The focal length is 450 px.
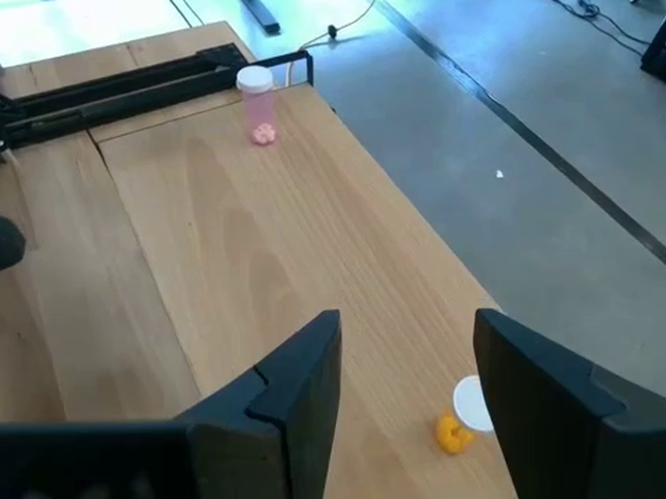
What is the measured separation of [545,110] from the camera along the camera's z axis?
1973 mm

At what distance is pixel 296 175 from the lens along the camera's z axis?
37.0 cm

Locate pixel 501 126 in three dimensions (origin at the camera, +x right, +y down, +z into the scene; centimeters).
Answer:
(73.7, -53.7, 190.2)

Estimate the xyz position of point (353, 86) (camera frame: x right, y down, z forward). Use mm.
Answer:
(95, -739, 2033)

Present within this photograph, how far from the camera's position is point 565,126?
1912 mm

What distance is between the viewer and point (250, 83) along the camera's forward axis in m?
0.342

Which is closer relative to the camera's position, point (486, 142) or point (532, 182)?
point (532, 182)

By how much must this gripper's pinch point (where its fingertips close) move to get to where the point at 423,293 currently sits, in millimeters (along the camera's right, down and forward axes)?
(43, 12, 201)

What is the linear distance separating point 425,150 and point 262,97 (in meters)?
1.544

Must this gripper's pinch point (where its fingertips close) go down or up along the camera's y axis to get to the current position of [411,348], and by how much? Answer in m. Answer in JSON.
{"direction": "down", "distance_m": 0.045}

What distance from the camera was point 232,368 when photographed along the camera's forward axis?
0.912 ft

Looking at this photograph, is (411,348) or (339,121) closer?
(411,348)

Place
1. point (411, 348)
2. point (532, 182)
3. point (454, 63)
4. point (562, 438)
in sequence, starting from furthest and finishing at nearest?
1. point (454, 63)
2. point (532, 182)
3. point (411, 348)
4. point (562, 438)

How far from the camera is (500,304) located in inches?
55.36

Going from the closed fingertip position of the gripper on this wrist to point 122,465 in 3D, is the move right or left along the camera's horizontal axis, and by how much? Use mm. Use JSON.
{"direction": "left", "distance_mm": 37}

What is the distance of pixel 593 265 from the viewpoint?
58.75 inches

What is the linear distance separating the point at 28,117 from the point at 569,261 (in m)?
1.526

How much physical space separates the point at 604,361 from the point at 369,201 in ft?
4.223

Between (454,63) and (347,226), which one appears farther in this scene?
(454,63)

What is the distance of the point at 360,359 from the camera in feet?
0.920

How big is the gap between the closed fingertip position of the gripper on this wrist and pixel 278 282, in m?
0.212

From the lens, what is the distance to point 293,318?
29.7cm

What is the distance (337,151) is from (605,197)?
1679mm

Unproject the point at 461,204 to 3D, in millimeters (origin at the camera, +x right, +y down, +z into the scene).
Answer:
(481, -169, 1643)

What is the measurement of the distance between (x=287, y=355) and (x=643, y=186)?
208.5 centimetres

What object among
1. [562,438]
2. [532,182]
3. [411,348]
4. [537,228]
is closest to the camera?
[562,438]

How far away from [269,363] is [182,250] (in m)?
0.267
